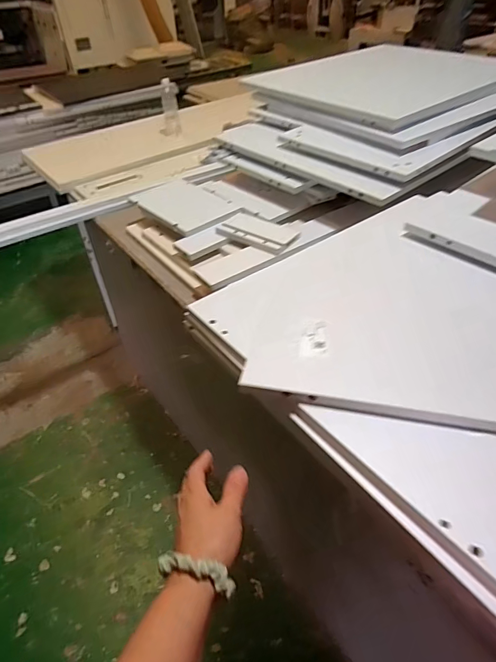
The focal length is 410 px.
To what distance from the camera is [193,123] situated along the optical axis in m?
1.685

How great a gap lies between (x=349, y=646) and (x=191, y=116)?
1.855 meters

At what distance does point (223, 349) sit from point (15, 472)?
128.4 centimetres

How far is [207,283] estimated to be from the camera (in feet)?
3.054

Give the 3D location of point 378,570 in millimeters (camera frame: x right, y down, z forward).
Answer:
(232, 426, 736)

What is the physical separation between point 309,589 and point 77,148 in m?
1.737

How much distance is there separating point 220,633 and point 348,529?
64.9 cm

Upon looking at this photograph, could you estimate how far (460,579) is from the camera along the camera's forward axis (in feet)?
1.263

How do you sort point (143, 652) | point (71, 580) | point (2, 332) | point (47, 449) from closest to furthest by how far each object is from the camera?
point (143, 652)
point (71, 580)
point (47, 449)
point (2, 332)

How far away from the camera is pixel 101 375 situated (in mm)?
1774

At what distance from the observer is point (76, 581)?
4.083ft

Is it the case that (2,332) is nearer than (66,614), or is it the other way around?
(66,614)

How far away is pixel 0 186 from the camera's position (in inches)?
91.48

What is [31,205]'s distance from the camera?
2.448 m

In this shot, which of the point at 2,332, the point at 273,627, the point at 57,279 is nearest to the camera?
the point at 273,627

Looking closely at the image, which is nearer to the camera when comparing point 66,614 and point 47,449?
point 66,614

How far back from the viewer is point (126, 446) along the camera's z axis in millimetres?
1545

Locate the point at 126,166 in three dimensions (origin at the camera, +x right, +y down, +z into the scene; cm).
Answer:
(-43.5, -58.8, 147.8)

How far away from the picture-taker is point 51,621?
3.821 feet

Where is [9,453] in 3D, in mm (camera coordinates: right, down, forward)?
(-894, 457, 1550)

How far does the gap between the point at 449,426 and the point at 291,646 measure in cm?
95.8

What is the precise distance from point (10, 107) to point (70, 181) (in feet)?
4.397

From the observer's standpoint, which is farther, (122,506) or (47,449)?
(47,449)
